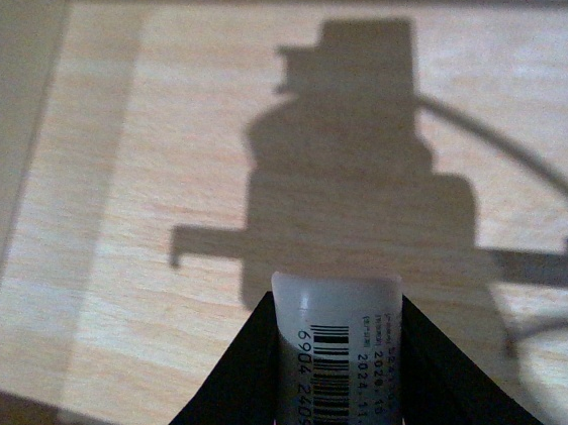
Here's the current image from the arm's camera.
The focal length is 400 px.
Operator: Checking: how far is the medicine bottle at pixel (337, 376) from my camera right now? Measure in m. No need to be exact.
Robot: Its depth is about 0.08m.
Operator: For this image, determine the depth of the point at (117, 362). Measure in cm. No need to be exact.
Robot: Its depth is about 20cm.
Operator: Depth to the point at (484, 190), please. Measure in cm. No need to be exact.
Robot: 17cm or so.
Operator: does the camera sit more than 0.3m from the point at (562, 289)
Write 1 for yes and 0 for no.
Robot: 0
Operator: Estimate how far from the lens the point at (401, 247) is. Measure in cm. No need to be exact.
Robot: The depth is 18cm.
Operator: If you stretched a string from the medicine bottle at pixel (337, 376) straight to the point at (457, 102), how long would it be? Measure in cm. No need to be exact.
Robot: About 15cm.
